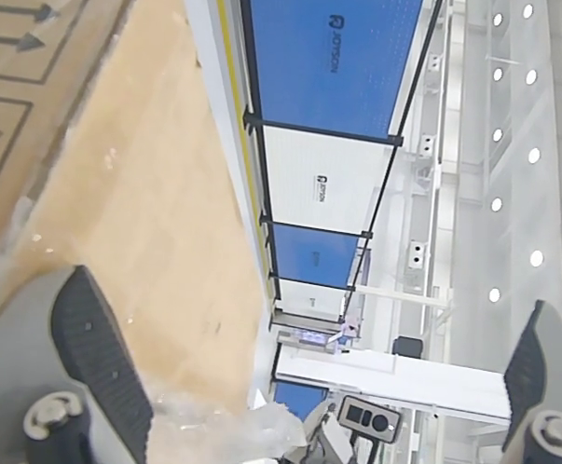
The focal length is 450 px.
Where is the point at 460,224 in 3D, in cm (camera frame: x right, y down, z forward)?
(272.2, -12.7, 663.5)

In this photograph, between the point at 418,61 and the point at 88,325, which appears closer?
the point at 88,325

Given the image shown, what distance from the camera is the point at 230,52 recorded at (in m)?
2.833

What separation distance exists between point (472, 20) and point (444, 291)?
444.1 centimetres

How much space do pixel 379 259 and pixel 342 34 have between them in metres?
4.285

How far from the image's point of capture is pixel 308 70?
2859 millimetres

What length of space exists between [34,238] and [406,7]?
2.651 meters

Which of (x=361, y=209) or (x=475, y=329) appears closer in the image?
(x=361, y=209)

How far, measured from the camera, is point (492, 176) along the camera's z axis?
6618mm

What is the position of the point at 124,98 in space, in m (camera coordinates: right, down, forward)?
(-0.041, -0.035, 0.123)

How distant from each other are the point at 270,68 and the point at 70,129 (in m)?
2.992

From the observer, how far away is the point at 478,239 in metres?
6.551

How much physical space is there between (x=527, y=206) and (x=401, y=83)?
4.076 meters

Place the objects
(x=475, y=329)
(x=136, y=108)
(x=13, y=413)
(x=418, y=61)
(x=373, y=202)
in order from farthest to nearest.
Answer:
(x=475, y=329), (x=373, y=202), (x=418, y=61), (x=136, y=108), (x=13, y=413)

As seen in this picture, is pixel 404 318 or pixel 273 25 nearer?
pixel 273 25

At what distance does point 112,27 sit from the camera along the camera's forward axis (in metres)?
0.115

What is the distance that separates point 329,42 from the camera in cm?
265.8

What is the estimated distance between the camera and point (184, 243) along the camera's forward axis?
184mm

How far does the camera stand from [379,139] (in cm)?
321.1

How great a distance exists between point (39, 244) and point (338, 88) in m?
2.996

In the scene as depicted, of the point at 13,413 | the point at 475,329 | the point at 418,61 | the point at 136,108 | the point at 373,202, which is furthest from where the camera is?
the point at 475,329

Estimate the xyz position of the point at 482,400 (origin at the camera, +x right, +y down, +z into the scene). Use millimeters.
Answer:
(2617, 2175, 5419)

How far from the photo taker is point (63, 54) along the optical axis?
0.111 m
